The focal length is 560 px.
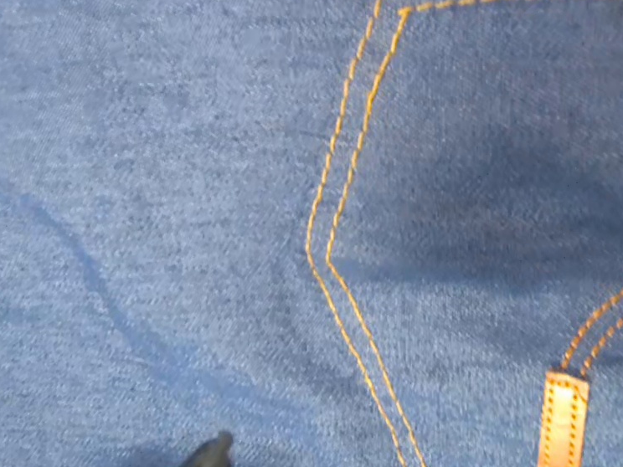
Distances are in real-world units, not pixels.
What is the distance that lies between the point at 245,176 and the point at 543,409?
8.9 centimetres

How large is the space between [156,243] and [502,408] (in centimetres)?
9.8

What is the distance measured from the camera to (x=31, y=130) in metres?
0.178

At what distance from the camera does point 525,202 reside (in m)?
0.121

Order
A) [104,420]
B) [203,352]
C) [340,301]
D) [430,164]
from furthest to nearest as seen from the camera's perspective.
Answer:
[104,420] > [203,352] > [340,301] > [430,164]

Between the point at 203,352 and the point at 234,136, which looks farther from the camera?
the point at 203,352

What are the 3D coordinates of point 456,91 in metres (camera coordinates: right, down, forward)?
(0.032, -0.029, 0.118)

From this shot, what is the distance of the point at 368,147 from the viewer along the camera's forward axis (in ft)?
0.429

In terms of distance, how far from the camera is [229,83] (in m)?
0.142

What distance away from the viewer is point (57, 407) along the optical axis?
207mm

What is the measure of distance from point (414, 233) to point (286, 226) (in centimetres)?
3.3

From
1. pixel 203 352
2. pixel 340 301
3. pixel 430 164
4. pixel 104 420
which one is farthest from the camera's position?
pixel 104 420

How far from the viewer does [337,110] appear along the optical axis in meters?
0.132

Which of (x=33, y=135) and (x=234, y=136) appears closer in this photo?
(x=234, y=136)

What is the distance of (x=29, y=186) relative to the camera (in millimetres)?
184

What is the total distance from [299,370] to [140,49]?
88 mm

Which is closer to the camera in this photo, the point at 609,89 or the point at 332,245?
the point at 609,89

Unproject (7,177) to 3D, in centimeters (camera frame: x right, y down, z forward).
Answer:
(-8.6, -1.8, 18.9)

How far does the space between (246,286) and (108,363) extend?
0.194ft

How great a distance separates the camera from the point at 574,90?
10.7 centimetres

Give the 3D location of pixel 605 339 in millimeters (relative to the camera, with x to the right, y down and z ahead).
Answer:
(68, 23, 121)

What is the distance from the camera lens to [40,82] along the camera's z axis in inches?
6.84

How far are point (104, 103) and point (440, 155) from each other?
0.305 ft
